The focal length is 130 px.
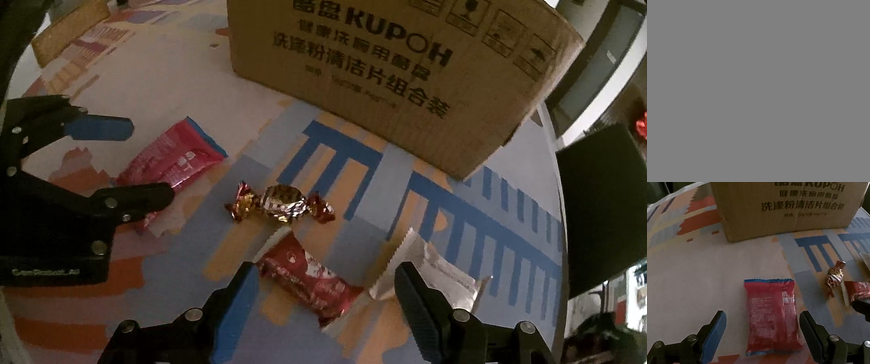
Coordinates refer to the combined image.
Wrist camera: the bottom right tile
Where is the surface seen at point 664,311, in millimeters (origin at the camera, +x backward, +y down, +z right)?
(-138, 51, -134)

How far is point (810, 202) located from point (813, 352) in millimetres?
170

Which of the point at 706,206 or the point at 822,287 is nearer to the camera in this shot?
the point at 822,287

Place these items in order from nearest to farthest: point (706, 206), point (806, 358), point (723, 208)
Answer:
point (806, 358), point (723, 208), point (706, 206)

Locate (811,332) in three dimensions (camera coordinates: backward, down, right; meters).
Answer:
(-0.081, 0.043, 0.039)

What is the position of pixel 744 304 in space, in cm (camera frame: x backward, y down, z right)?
(-14.0, 3.6, -1.6)

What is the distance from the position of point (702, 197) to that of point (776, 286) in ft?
1.160

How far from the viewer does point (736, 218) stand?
0.149 metres

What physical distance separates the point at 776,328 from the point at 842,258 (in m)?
0.147

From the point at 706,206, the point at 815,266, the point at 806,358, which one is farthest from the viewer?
the point at 706,206

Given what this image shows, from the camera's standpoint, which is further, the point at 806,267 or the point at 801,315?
the point at 806,267

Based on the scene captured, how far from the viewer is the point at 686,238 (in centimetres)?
20.7

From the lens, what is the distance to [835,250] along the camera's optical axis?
0.174 m

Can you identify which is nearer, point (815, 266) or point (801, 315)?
point (801, 315)

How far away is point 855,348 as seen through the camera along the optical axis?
0.055 metres

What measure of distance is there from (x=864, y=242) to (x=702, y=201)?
1.313ft

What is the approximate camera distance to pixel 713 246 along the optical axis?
18.9cm

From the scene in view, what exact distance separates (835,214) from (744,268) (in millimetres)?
170

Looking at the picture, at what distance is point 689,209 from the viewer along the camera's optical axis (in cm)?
27.2

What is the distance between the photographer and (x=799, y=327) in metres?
0.119

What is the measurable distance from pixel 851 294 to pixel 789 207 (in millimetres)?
134

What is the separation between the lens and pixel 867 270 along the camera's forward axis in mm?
152

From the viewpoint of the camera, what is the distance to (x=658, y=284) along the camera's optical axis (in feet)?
0.528
